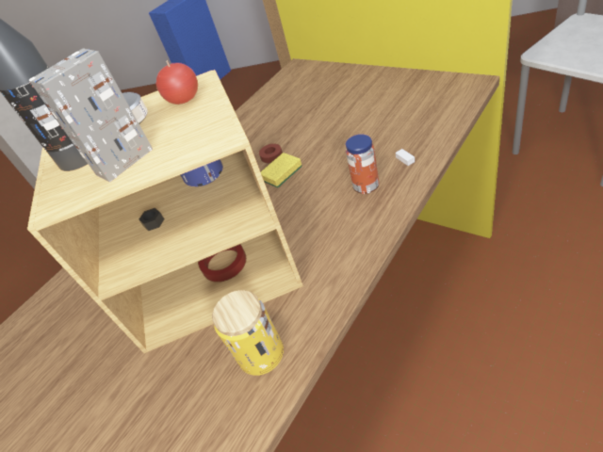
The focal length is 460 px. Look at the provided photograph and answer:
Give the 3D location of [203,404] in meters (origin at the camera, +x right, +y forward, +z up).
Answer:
(-0.174, 0.811, -0.315)

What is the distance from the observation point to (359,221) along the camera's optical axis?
3.390ft

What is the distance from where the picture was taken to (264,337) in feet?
2.50

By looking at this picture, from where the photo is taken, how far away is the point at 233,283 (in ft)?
3.21

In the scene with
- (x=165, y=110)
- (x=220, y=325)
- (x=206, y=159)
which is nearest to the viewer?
(x=206, y=159)

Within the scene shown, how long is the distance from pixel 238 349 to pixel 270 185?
0.54m

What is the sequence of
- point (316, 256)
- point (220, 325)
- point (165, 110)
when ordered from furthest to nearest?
point (316, 256) > point (165, 110) > point (220, 325)

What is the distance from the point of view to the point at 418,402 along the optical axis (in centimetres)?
140.6

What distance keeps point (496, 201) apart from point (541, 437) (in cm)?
93.9

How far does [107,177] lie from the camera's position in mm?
696

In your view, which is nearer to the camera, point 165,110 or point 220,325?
point 220,325

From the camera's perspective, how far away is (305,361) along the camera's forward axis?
823 mm

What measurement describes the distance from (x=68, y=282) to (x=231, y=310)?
580mm

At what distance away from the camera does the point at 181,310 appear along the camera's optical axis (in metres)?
0.96

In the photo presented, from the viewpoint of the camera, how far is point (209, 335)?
910 millimetres

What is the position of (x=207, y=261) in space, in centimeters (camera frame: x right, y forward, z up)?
(-21.1, 103.3, -7.9)

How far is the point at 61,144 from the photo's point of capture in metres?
0.72

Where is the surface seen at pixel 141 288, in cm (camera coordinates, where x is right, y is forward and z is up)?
(-35.9, 103.3, -14.1)

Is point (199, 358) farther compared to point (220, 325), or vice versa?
point (199, 358)

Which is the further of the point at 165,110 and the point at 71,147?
the point at 165,110

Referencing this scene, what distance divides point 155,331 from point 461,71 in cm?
110.8

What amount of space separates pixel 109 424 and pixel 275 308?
1.188 ft

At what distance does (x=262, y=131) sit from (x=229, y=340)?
2.637 ft
